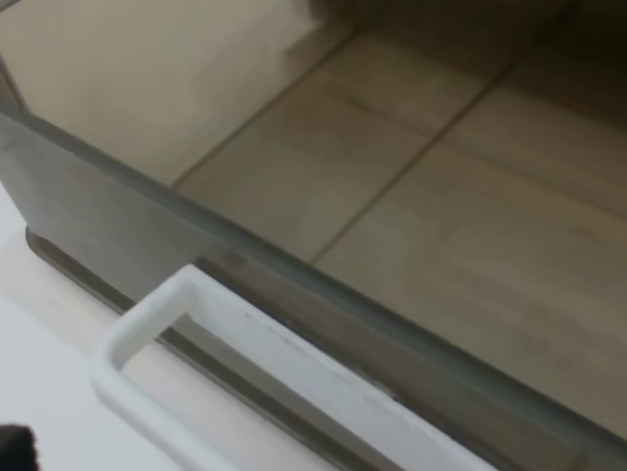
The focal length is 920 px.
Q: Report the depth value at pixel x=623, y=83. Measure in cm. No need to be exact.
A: 36 cm.
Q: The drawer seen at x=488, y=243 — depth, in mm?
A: 312 mm.
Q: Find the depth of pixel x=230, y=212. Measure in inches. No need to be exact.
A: 13 in.
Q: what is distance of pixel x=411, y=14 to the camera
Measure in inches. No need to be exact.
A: 16 in.
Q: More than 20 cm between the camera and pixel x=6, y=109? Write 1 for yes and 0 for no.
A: 1
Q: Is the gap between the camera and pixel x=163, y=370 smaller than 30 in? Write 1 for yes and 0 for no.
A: 1
